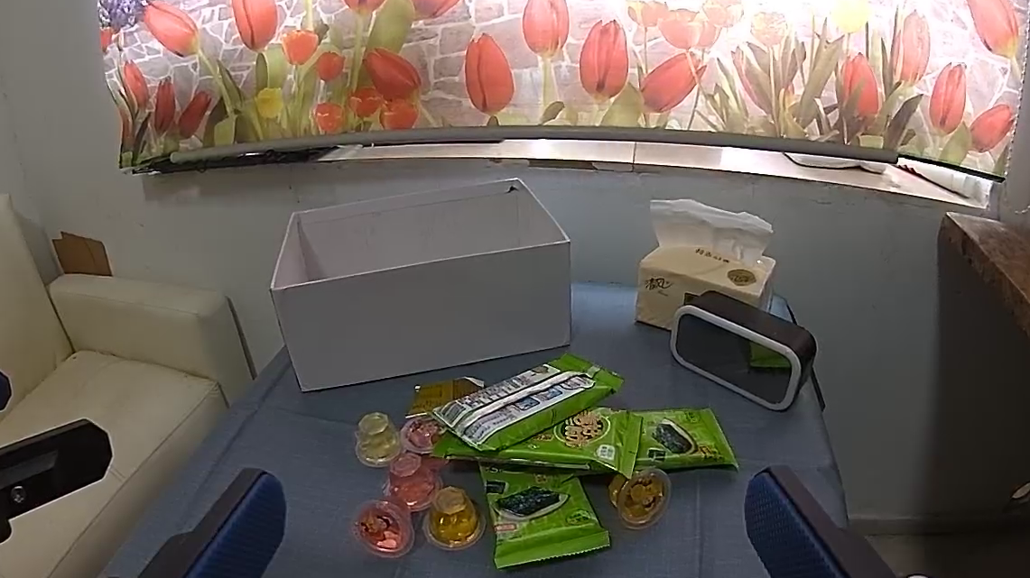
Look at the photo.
Of the green snack bag at (x=542, y=515) and the tissue box at (x=678, y=274), the one with the larger depth is the tissue box.
The estimated width of the green snack bag at (x=542, y=515) is 0.070 metres.
The distance from the tissue box at (x=678, y=274) to the green snack bag at (x=542, y=515) is 0.297 metres.
